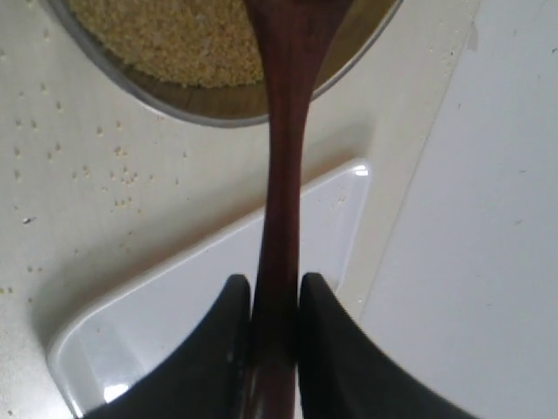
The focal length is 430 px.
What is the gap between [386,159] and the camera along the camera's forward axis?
38.4 cm

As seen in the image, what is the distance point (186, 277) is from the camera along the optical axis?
0.278 meters

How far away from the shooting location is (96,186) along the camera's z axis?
0.195 meters

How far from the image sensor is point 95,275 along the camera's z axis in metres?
0.225

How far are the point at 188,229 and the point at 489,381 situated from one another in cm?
39.5

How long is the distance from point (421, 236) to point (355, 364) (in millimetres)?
429

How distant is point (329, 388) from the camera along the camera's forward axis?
7.0 centimetres

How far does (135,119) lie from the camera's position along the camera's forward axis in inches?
7.41

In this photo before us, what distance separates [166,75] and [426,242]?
40.8 centimetres

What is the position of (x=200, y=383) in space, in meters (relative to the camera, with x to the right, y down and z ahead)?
(-0.012, 0.027, 0.069)

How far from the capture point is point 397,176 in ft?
1.393

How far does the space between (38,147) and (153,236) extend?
85 mm

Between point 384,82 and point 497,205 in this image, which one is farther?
point 497,205

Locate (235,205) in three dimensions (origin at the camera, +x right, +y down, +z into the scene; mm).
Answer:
(-27, -3, 272)

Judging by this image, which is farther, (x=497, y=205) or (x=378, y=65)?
(x=497, y=205)

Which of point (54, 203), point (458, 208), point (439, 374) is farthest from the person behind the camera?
point (439, 374)

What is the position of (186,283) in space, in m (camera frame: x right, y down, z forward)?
(-0.059, 0.047, 0.282)

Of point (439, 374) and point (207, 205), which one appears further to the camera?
point (439, 374)

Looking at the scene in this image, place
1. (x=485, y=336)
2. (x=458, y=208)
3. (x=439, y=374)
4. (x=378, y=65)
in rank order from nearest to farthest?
1. (x=378, y=65)
2. (x=458, y=208)
3. (x=485, y=336)
4. (x=439, y=374)

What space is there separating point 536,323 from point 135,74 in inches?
16.55

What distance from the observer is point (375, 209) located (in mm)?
433

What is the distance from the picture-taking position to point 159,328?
29.0cm

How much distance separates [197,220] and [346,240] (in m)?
0.197
